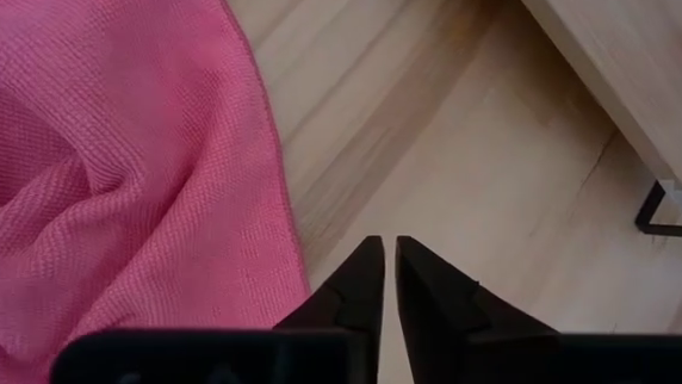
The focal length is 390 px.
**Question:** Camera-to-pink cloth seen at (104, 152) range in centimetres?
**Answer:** 13.2 cm.

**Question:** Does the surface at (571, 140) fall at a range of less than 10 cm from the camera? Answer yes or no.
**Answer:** No.

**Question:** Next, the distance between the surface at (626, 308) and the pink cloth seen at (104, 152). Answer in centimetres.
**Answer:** 32.3 cm.

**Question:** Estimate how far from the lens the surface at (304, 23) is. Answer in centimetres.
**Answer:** 18.8 cm.

